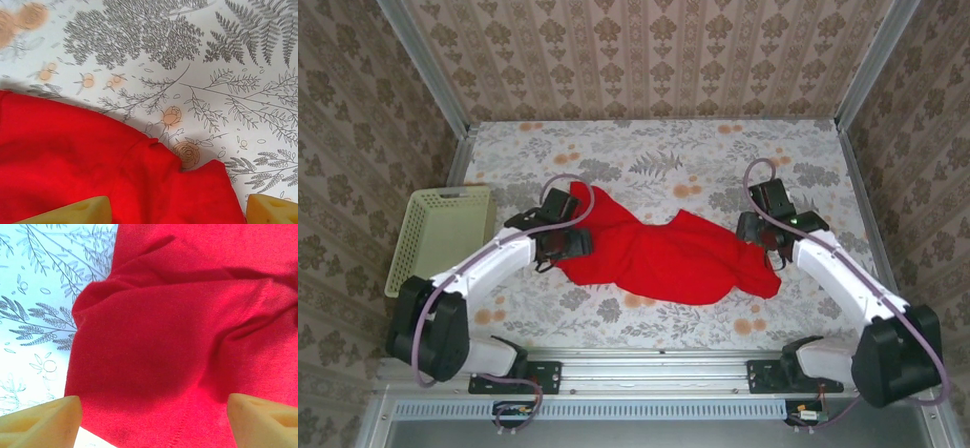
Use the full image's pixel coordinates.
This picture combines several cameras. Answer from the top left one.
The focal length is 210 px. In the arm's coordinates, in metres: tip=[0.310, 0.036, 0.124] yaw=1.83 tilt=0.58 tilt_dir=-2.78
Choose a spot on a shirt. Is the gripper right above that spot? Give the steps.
Shirt: at (82, 162)
Going straight down, the gripper lands at: (184, 180)
Offset right in the picture ≈ -0.090 m
Offset up in the picture ≈ 0.016 m
Picture right, in the arm's axes = (cos(yaw), sin(yaw)) = (cos(1.83), sin(1.83)) = (-0.256, 0.967)
Picture up, in the arm's axes = (-sin(yaw), cos(yaw)) = (-0.967, -0.256)
Move = offset right * picture right + offset up * picture up = -0.090 * (-0.256, 0.967) + 0.016 * (-0.967, -0.256) = (0.008, -0.091) m
Target = tip + move = (0.310, 0.036) + (0.008, -0.091) = (0.318, -0.055) m
Length of the move = sqrt(0.008^2 + (-0.091)^2) = 0.091 m
Lined up (within 0.02 m)? 0.091 >= 0.02, so no
